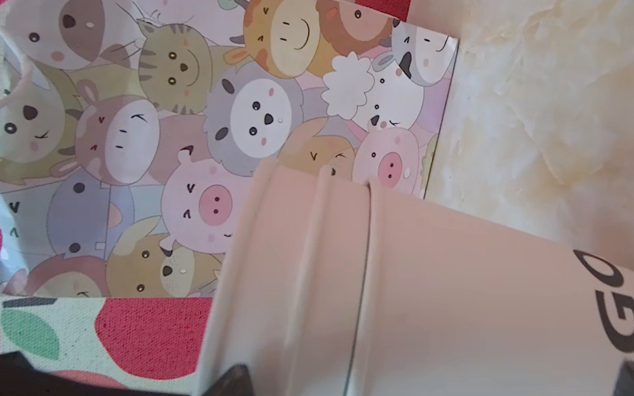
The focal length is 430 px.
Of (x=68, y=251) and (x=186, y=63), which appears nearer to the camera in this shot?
(x=186, y=63)

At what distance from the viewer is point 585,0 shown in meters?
0.185

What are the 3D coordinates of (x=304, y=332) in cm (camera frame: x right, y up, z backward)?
(-0.1, -2.7, -9.9)

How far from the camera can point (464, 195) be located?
0.937 feet

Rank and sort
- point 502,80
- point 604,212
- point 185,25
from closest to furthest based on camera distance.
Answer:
1. point 604,212
2. point 502,80
3. point 185,25

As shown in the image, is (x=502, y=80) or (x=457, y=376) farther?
(x=502, y=80)

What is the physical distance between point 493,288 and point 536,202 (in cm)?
12.5

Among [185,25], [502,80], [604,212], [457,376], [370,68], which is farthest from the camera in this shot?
[370,68]

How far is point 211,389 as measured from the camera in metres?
0.101

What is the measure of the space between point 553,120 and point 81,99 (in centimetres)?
26.5

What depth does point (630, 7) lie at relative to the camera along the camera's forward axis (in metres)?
0.159

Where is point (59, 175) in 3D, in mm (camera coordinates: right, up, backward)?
(-139, 15, -288)

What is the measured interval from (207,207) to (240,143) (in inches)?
1.77

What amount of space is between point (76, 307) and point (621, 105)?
21.00 inches

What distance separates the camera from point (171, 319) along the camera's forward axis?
547 mm

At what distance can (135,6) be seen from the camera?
0.267m

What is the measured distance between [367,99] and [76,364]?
0.428m

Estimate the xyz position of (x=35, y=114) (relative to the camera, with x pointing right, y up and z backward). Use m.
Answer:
(-0.145, 0.045, -0.274)

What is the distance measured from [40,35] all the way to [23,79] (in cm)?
2.3

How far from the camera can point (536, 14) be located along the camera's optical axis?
0.726ft

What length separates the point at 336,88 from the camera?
11.68 inches

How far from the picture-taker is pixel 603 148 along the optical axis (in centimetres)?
17.1

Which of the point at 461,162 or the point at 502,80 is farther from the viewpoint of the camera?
the point at 461,162
